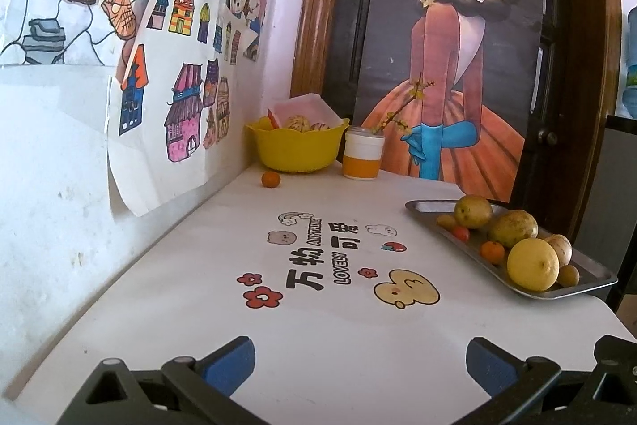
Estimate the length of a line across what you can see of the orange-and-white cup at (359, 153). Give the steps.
Actual size ~ 7.7 cm
Opposite edges: (344, 151), (381, 157)
Size in pixels = sqrt((381 - 344)**2 + (157 - 151)**2) = 37 px
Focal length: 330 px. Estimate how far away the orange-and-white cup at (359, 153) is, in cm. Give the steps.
Depth = focal length * actual size / size in pixels = 330 * 7.7 / 37 = 68.7 cm
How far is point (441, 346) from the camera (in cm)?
22.4
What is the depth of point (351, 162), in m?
0.654
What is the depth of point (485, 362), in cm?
11.0
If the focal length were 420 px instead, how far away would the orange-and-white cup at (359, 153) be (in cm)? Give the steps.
Depth = focal length * actual size / size in pixels = 420 * 7.7 / 37 = 87.4 cm
